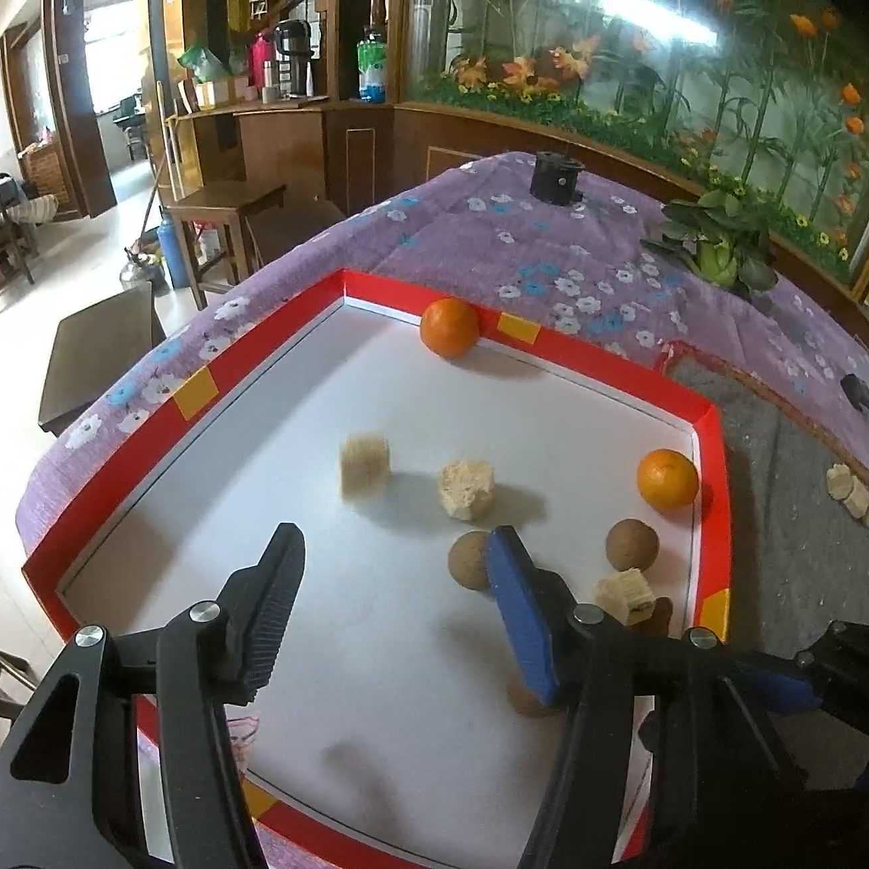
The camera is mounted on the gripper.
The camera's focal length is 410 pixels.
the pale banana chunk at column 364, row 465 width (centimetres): 2
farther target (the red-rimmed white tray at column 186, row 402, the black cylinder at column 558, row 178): black cylinder
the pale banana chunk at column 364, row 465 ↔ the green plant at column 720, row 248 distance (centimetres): 47
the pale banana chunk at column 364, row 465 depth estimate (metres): 0.17
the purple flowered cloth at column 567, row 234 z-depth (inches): 15
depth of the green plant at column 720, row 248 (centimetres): 32
